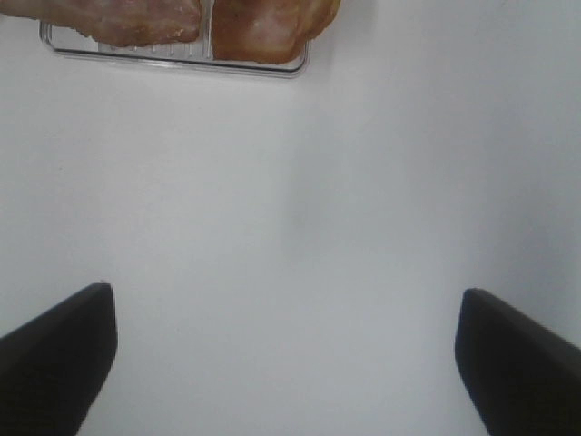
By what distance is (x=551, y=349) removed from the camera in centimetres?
8.9

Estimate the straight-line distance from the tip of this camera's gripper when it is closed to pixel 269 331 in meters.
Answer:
0.18

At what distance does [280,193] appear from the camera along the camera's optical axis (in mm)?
285

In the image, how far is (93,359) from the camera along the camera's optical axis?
0.11 m

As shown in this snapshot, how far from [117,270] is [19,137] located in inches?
3.94

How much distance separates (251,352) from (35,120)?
19.6cm

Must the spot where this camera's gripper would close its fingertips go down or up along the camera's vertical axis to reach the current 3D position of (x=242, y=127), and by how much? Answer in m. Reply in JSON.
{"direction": "up", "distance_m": 0.077}

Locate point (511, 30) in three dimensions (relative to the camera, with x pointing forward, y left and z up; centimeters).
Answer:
(28.1, -13.5, 10.5)

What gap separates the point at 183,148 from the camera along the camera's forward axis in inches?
11.09

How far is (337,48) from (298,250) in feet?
0.42

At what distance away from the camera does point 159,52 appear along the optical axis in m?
0.28

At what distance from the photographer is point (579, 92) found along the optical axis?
284 millimetres

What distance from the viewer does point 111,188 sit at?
0.28 meters

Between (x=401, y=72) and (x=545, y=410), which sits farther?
(x=401, y=72)

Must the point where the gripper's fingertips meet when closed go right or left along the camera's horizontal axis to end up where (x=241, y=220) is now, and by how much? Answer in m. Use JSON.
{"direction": "left", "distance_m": 0.031}

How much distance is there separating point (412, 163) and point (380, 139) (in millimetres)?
25

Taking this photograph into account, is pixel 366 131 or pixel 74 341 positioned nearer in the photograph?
pixel 74 341

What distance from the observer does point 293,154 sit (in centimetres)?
28.3

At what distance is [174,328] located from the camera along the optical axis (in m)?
0.29

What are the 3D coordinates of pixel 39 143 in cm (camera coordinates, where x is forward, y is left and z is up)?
(28.0, 15.3, 3.5)

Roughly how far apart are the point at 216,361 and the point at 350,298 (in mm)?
94

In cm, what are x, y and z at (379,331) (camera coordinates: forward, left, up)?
(29.1, -5.6, -8.4)

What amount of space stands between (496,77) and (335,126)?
103 mm

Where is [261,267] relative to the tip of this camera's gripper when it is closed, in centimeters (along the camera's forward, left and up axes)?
(16.7, 1.8, -1.1)

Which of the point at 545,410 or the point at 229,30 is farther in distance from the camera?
the point at 229,30
